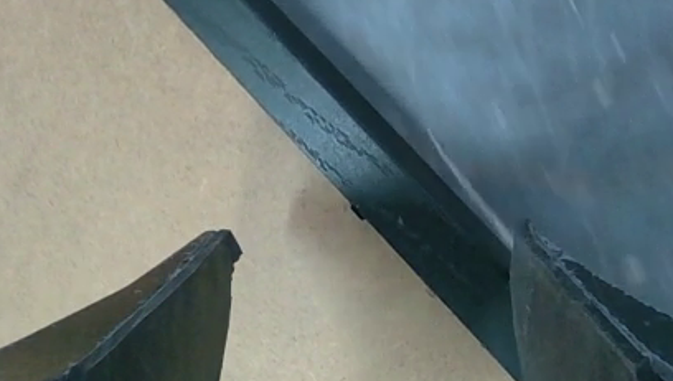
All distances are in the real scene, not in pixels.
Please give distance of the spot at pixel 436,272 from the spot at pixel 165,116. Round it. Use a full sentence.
Taking depth into account, the spot at pixel 436,272 and the spot at pixel 165,116 are 8cm apart.

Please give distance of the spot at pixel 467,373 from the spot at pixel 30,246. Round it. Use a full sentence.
Taking depth into account, the spot at pixel 467,373 and the spot at pixel 30,246 are 13cm apart.

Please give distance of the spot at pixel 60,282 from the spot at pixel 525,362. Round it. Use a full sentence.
Taking depth into account, the spot at pixel 60,282 and the spot at pixel 525,362 are 14cm apart.

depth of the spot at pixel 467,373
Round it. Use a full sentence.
The spot at pixel 467,373 has a depth from the camera of 17cm.

